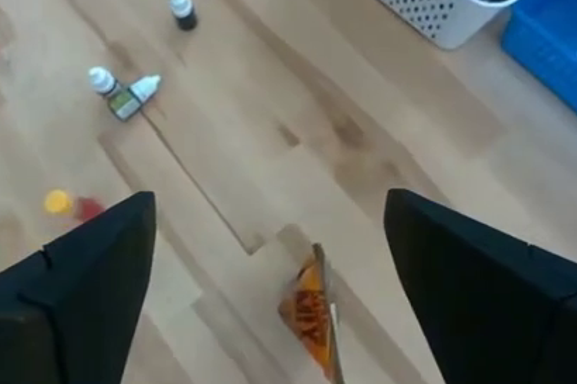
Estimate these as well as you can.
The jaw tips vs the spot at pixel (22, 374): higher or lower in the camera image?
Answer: higher
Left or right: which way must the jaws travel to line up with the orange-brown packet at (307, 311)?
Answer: right
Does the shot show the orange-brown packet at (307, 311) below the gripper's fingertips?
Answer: yes
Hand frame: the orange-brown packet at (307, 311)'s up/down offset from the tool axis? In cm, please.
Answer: down 14.6
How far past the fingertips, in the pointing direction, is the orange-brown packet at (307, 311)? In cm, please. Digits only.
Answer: 13.1
